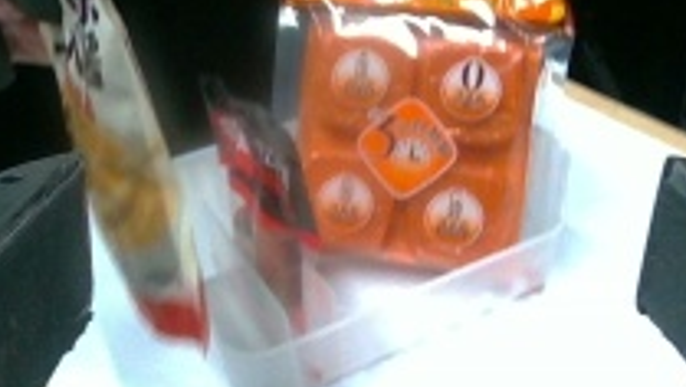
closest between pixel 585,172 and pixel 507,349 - pixel 507,349
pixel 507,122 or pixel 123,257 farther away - pixel 507,122
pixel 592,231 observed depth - 0.510 m
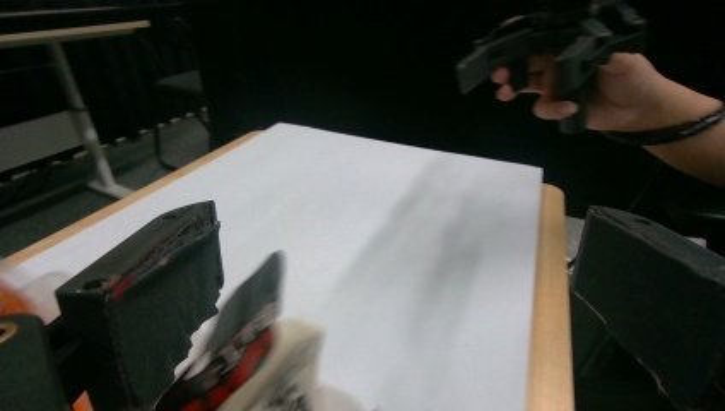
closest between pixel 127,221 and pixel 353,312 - pixel 353,312
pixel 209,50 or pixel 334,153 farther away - pixel 209,50
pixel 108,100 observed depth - 2.104 m
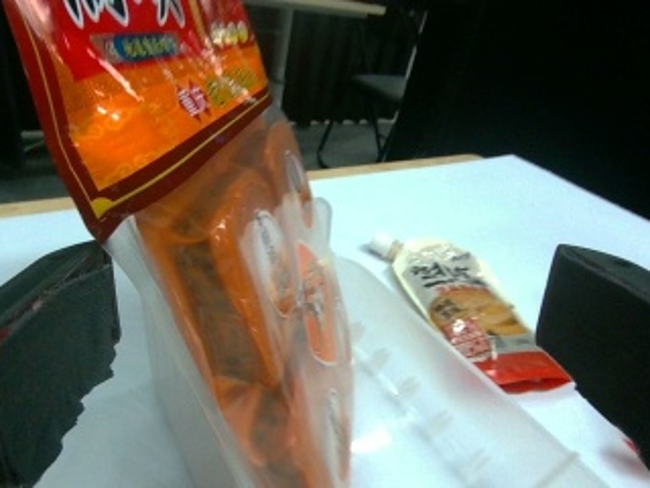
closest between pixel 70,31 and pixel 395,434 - pixel 70,31
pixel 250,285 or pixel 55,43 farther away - pixel 250,285
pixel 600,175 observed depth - 1.204 m
